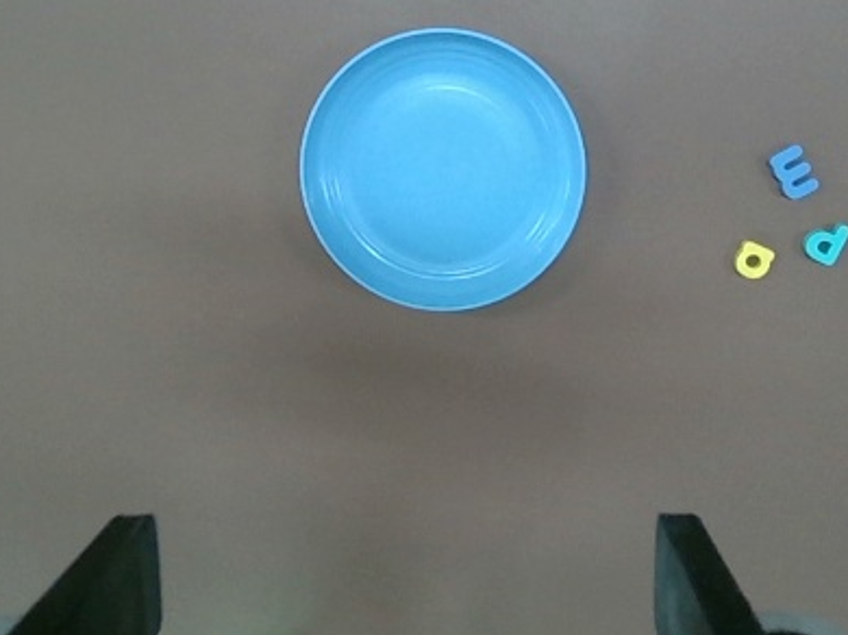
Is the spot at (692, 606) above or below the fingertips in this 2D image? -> Below
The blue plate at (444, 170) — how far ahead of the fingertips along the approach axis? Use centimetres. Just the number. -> 44.2
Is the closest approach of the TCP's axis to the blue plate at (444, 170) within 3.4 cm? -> No
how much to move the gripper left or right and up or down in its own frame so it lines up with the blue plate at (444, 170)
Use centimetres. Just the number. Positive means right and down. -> (-0.4, -5.4)
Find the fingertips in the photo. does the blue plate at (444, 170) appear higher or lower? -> Higher
